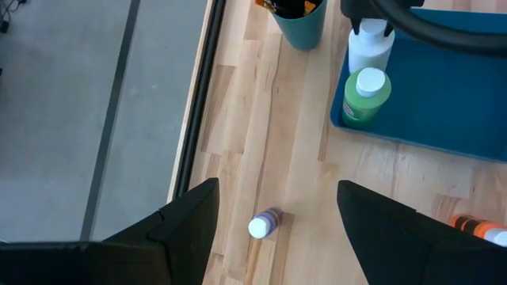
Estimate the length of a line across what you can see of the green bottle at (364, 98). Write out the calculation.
Real span ≈ 4.7 cm
Endpoints: (345, 83), (378, 108)
Span in the image = √((378 - 345)² + (108 - 83)²) = 41 px
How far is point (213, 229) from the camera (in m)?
0.10
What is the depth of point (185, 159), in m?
0.49
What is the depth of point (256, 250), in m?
0.44
